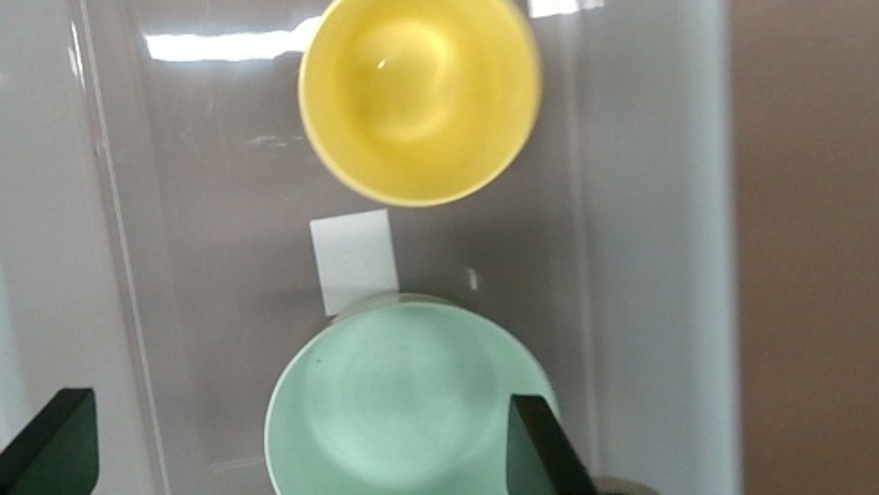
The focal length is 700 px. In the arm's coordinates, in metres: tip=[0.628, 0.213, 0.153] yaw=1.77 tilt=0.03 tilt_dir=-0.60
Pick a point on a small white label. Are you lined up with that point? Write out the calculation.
Small white label: at (353, 263)
Going straight down, the gripper lands at: (333, 268)
Gap right in the image ≈ 0.009 m
Gap up in the image ≈ 0.002 m
Image right, in the arm's axes = (cos(yaw), sin(yaw)) = (cos(1.77), sin(1.77)) = (-0.198, 0.980)
Image up, in the arm's axes = (-sin(yaw), cos(yaw)) = (-0.980, -0.198)
Move = gap right × image right + gap up × image up = 0.009 × (-0.198, 0.980) + 0.002 × (-0.980, -0.198) = (-0.004, 0.008) m
New position = tip + move = (0.628, 0.213) + (-0.004, 0.008) = (0.624, 0.221) m
Distance to move = √((-0.004)² + 0.008²) = 0.009 m
Lined up (within 0.02 m)? 0.009 < 0.02, so yes
